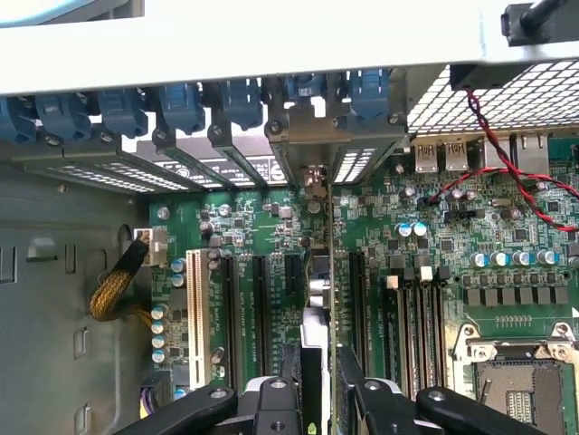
distance from camera to the spot at (506, 334)?
Options: 9 inches | 4 inches | 18 inches
Answer:
9 inches
Is the spot at (517, 105) less than 3 inches out from the lens?
Options: Yes | No
Answer:
No
Range to the spot at (95, 115)?
Options: 11 inches | 5 inches
Answer:
5 inches
how far away is the spot at (77, 111) from the camera in this shot
Options: 9 inches | 5 inches
Answer:
5 inches
Give me the depth of the spot at (153, 385).
Options: 6 inches | 8 inches
Answer:
8 inches
How far into the scene is the spot at (517, 150), counting from the camera?
Options: 8 inches | 5 inches
Answer:
8 inches
Any idea how far the spot at (517, 105) is from the spot at (517, 150)?
Options: 6 inches | 2 inches | 3 inches
Answer:
2 inches
Given 5 inches, is the spot at (456, 198) nearer the camera than that?
Options: Yes | No
Answer:
No
